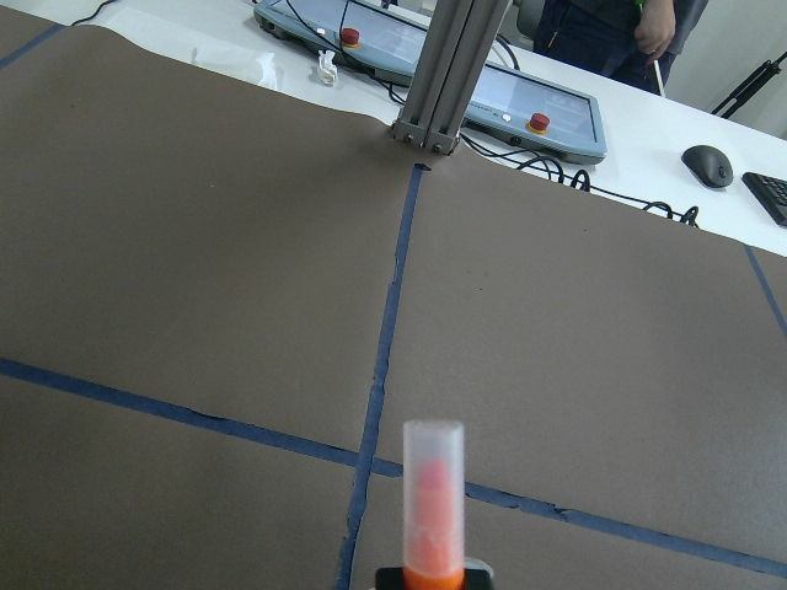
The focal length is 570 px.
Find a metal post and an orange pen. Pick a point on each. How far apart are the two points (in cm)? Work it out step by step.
Metal post: pixel (435, 74), depth: about 55.3 cm
Orange pen: pixel (433, 510), depth: about 15.6 cm
Offset in the image plane: about 27.6 cm
Depth offset = 55.3 - 15.6 = 39.7 cm
Total distance = sqrt(offset in the image plane^2 + depth offset^2) = sqrt(27.6^2 + 39.7^2) = 48.4 cm
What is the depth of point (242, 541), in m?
0.30
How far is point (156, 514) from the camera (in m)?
0.30
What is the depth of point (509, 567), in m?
0.33
